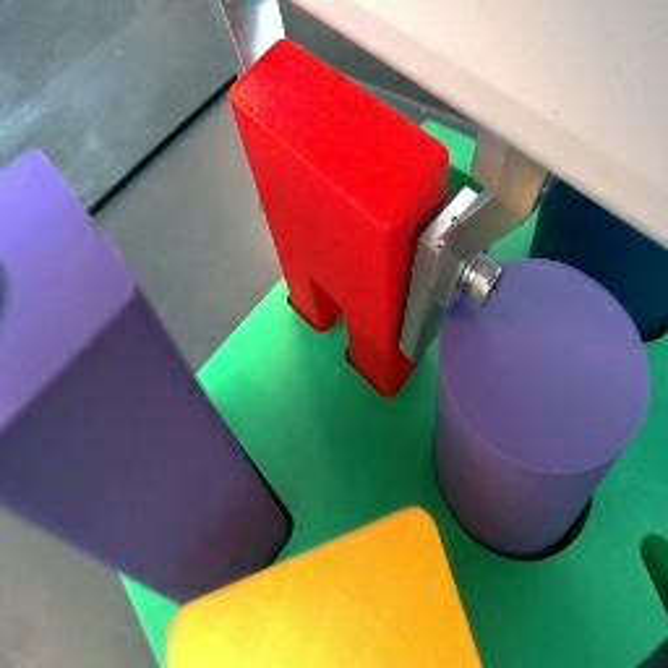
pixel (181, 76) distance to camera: 0.38 m
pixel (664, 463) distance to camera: 0.14 m
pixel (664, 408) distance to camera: 0.14 m
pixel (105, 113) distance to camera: 0.35 m
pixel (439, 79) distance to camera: 0.07 m
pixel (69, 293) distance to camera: 0.08 m
